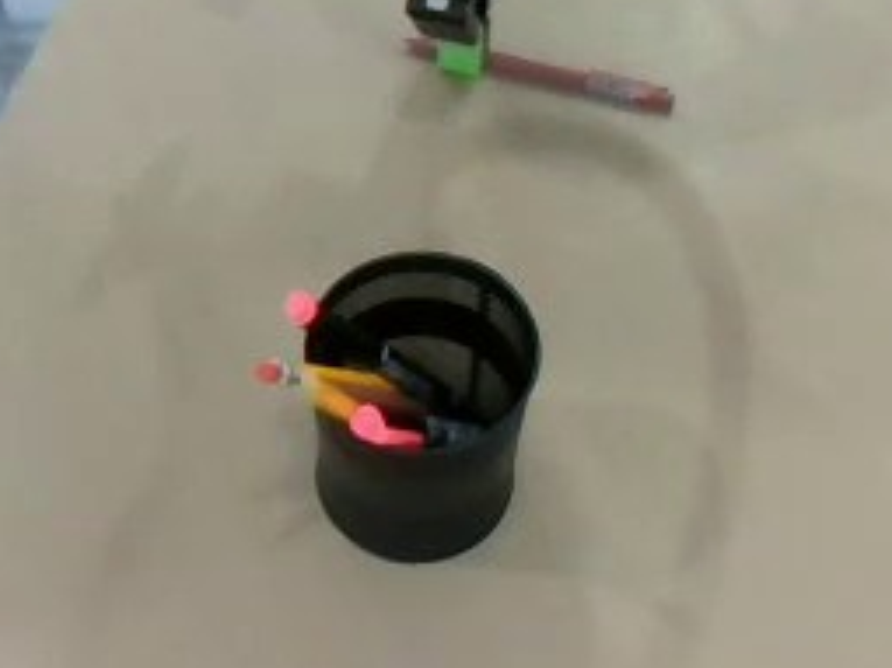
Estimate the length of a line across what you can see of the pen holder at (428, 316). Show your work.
Actual size ≈ 12.1 cm
Opposite edges: (421, 253), (421, 561)
Size in pixels = 561 - 253 = 308 px
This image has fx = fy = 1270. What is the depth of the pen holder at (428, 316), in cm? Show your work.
Distance = focal length * actual size / size in pixels = 1270 * 12.1 / 308 = 49.9 cm
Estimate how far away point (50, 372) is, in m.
0.553
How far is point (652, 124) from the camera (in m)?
0.615
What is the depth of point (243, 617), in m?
0.499
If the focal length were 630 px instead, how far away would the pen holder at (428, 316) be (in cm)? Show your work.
Distance = focal length * actual size / size in pixels = 630 * 12.1 / 308 = 24.8 cm
